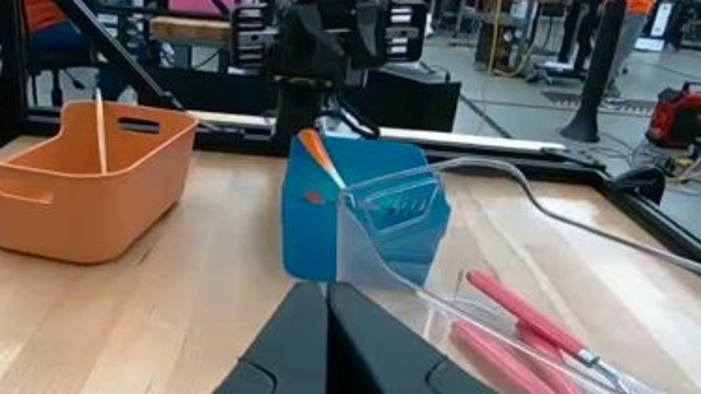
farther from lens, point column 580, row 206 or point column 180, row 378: point column 580, row 206
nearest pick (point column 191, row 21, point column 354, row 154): point column 354, row 154
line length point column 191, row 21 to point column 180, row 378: 2.025 m
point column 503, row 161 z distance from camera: 0.792 m
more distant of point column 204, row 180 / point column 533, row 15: point column 533, row 15
